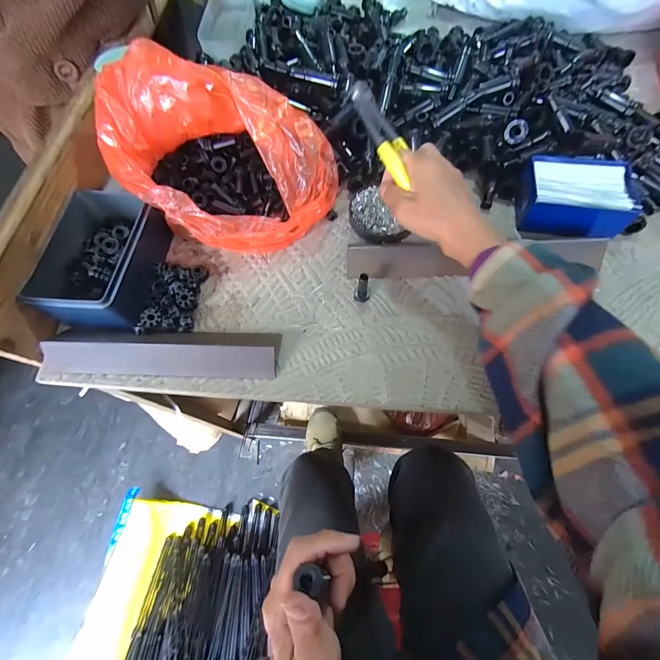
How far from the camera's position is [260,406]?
1.027 meters

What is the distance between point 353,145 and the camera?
17.33 inches

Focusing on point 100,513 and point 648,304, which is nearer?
point 648,304

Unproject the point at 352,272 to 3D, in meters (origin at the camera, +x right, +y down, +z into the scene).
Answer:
(0.026, -0.067, 0.388)

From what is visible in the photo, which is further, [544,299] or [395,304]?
[395,304]

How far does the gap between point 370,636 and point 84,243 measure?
1.965 feet

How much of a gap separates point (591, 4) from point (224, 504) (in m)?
1.359

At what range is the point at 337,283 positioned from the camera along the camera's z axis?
38.9 cm

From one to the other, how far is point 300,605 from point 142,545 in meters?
1.057

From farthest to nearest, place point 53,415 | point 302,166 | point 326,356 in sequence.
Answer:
point 53,415
point 302,166
point 326,356

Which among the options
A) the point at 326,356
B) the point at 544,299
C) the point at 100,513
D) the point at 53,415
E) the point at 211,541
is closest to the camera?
the point at 544,299

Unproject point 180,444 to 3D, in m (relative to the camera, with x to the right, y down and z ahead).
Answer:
(-0.498, 0.380, 1.116)

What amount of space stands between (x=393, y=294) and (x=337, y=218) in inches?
5.19

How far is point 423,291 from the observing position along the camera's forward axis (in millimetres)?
378

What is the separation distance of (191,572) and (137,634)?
19.6 centimetres

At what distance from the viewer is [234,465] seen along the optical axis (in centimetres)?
106.9

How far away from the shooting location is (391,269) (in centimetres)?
38.6

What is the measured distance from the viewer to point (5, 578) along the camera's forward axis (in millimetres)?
1024

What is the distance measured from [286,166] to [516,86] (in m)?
0.305

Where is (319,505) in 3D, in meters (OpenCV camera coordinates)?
(-0.016, 0.265, 0.507)

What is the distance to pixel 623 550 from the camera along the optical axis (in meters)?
0.189

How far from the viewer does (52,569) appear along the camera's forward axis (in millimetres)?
1023

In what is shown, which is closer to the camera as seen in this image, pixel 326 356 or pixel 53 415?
pixel 326 356
